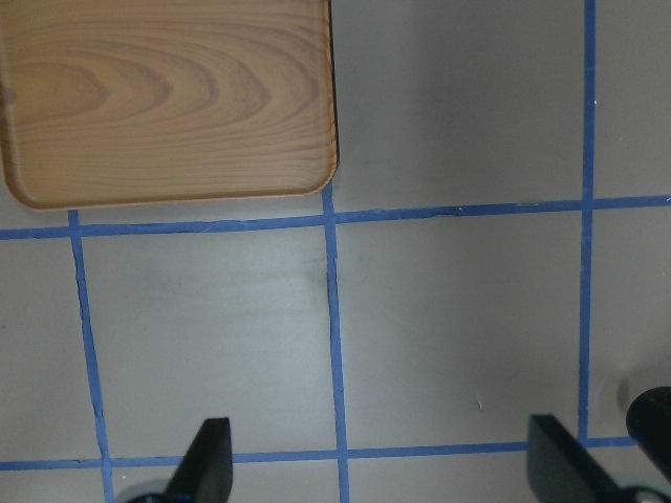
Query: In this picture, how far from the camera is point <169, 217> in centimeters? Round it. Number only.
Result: 46
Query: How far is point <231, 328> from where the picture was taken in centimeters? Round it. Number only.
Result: 47
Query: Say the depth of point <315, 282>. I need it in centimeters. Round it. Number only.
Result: 46
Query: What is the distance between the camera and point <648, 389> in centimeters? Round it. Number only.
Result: 48
